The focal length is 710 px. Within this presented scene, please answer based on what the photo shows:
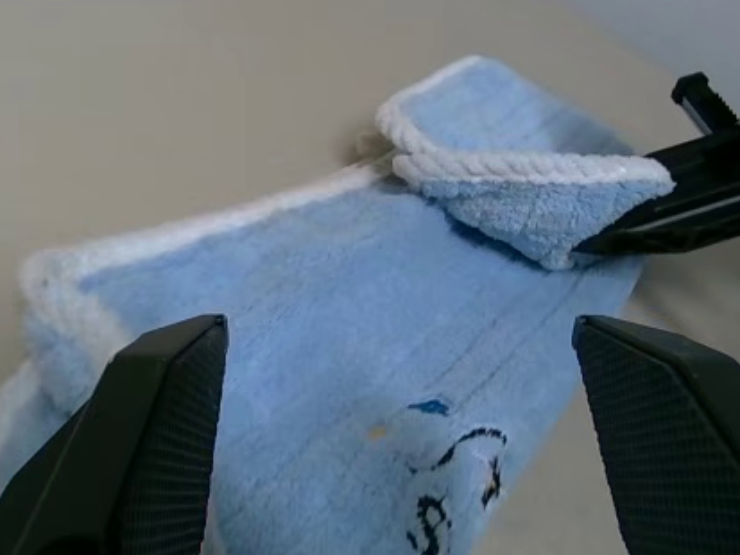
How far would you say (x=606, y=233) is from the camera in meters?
0.244

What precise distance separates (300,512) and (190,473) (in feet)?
0.208

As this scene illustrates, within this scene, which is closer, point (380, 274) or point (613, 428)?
point (613, 428)

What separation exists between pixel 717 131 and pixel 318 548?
198 mm

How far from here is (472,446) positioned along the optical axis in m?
0.178

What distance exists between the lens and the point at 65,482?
0.063 meters

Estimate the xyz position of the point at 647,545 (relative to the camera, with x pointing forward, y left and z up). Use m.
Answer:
(0.084, -0.032, -0.031)

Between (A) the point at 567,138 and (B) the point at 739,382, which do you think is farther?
(A) the point at 567,138

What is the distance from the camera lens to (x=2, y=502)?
0.204ft

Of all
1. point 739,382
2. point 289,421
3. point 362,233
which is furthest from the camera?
point 362,233

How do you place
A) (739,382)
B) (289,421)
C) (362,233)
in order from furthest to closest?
(362,233)
(289,421)
(739,382)

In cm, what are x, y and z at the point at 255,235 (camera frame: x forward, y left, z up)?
(20.7, 3.4, 1.2)

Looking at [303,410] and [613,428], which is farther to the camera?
[303,410]

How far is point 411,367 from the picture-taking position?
0.634ft

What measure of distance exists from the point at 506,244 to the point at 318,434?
0.127 meters

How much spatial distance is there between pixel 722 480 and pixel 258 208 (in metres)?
0.169

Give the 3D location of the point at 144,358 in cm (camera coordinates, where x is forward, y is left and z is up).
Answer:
(7.9, 2.6, -0.9)

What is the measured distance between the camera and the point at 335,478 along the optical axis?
0.494 ft

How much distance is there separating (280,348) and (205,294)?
25 millimetres

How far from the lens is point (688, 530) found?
0.075m

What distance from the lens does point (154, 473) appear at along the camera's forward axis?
69 millimetres

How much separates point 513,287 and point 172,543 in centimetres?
18.7

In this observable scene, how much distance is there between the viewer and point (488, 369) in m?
0.208
